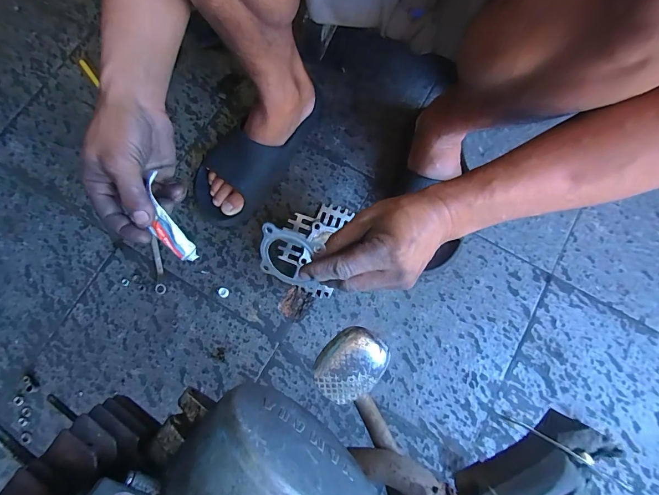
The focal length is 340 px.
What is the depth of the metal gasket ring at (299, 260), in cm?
33.8
